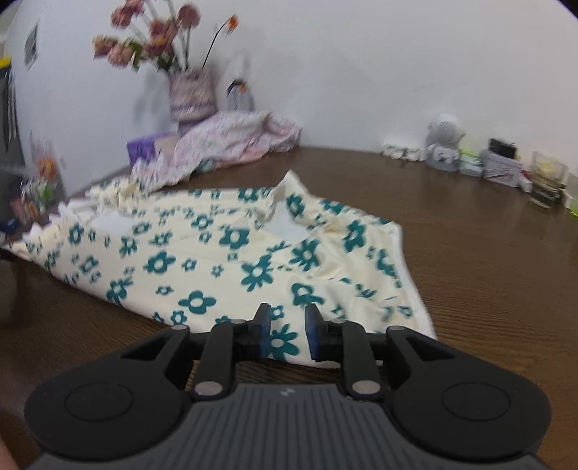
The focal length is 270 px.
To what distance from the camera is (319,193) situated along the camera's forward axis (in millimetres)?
404

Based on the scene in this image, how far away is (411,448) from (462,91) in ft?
2.377

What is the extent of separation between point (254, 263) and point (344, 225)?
95 millimetres

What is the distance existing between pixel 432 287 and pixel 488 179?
0.475 m

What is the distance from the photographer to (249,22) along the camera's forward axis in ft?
1.822

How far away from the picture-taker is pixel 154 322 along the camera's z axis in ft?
0.628

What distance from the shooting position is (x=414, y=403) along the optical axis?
0.153 feet

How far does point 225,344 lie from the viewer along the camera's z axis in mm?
77

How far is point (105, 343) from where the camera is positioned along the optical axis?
0.168m

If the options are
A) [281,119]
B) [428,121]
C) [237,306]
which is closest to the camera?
[237,306]

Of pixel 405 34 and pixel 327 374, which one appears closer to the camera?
pixel 327 374

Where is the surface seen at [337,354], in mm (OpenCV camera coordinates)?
(17, 39, 90)

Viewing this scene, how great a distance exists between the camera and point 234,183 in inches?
17.68

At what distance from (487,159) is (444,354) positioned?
2.085 ft

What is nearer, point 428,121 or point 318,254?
point 318,254

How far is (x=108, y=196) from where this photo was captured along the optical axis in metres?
0.393

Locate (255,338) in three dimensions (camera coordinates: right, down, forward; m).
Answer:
(-0.012, 0.033, 0.091)

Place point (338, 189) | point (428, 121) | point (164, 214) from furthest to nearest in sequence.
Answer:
point (428, 121), point (338, 189), point (164, 214)

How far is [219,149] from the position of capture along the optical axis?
0.541 metres

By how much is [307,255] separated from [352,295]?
0.066 metres

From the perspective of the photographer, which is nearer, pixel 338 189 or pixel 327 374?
pixel 327 374

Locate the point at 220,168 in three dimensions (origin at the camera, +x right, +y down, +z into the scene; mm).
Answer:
(-145, -160, 535)

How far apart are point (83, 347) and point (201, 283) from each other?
4.78 inches
